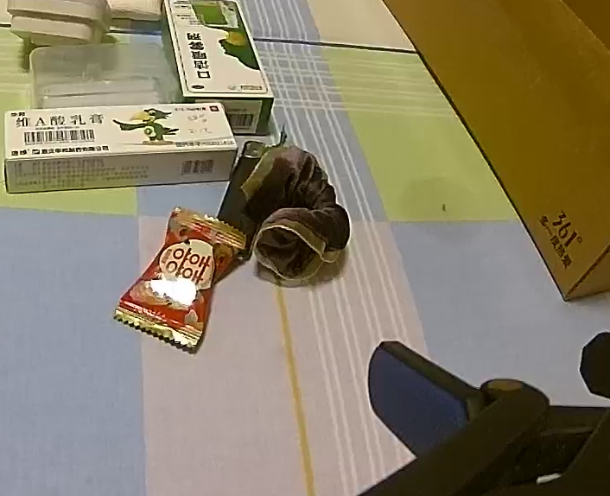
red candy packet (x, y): (x=179, y=277)
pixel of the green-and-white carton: (x=218, y=57)
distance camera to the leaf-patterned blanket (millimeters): Leaf-patterned blanket not found
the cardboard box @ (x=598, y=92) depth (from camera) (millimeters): 330
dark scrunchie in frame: 1
